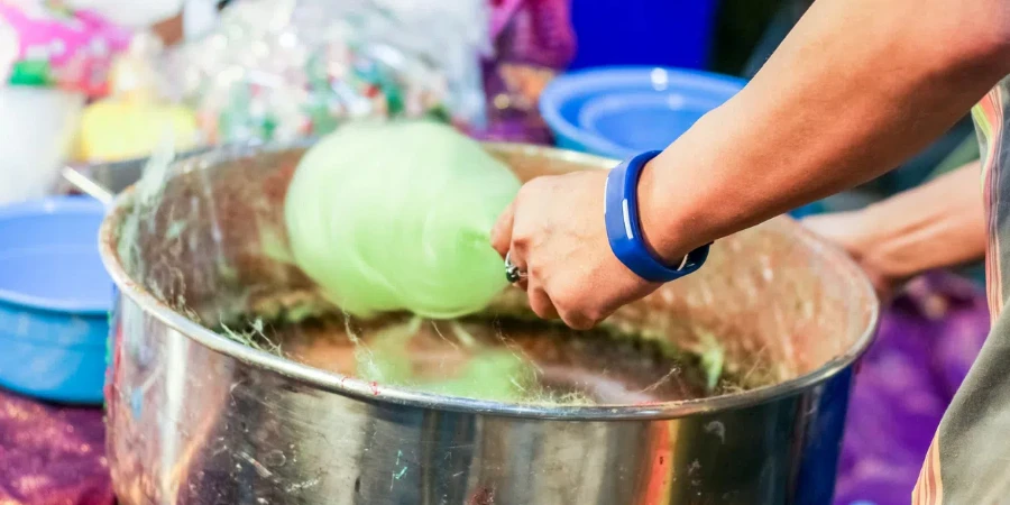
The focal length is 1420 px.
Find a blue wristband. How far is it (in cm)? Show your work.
Pixel: (633, 227)
Opposite edges: (612, 170), (664, 282)
Span in pixels = √((664 − 612)² + (282 − 170)²) = 123 px
Physical span ≈ 7.8 cm
Depth = focal length × physical span / span in pixels = 1420 × 7.8 / 123 = 90.0 cm
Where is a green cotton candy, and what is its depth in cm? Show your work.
Pixel: (400, 220)
Opposite edges: (287, 195), (489, 238)
Span in pixels = √((489 − 287)² + (238 − 195)²) = 207 px
Physical span ≈ 16.9 cm
Depth = focal length × physical span / span in pixels = 1420 × 16.9 / 207 = 115.9 cm
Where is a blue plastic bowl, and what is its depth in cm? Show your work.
Pixel: (630, 107)
Opposite edges: (544, 118), (742, 86)
Span in pixels = √((742 − 544)² + (118 − 86)²) = 201 px
Physical span ≈ 22.9 cm
Depth = focal length × physical span / span in pixels = 1420 × 22.9 / 201 = 161.8 cm
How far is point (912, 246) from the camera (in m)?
1.36
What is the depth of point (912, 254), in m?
1.37
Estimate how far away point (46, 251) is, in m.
1.31
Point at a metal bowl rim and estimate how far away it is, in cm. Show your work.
Pixel: (480, 406)
Opposite edges: (121, 294), (845, 367)
Span in pixels = √((845 − 121)² + (367 − 294)²) = 728 px
Physical span ≈ 45.9 cm
Depth = focal length × physical span / span in pixels = 1420 × 45.9 / 728 = 89.5 cm
